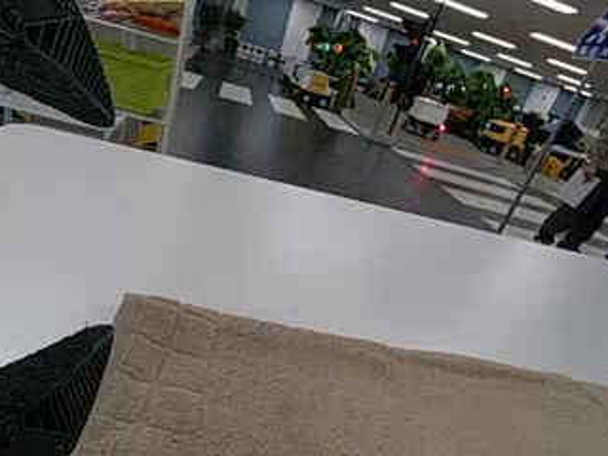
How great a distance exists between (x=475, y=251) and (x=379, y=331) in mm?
360

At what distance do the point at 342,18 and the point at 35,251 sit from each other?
6064 millimetres

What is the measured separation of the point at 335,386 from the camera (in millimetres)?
300

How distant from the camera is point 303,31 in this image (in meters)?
5.794

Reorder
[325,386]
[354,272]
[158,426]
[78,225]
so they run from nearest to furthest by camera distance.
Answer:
[158,426] < [325,386] < [78,225] < [354,272]

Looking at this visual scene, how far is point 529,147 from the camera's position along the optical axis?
5.567 meters

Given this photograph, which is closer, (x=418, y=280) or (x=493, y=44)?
(x=418, y=280)

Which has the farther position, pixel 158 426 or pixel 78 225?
pixel 78 225

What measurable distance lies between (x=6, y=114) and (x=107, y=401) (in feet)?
6.614

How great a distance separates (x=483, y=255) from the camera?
0.680m

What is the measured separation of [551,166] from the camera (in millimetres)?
5516

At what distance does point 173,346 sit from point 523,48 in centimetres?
660.8

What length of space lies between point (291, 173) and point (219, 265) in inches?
122.62

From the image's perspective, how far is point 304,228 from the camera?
21.93 inches

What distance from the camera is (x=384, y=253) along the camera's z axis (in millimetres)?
567

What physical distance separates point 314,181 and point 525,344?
9.990 ft

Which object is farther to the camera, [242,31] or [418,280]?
[242,31]

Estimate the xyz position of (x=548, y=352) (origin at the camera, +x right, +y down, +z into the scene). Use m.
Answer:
(0.265, 0.136, 0.464)

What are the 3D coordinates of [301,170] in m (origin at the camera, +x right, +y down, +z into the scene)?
(-0.030, -0.512, 3.642)

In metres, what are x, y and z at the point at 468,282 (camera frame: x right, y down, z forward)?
(0.220, 0.073, 0.569)

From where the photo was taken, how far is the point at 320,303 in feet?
1.334

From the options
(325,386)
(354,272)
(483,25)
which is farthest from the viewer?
(483,25)

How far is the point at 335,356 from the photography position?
320 mm
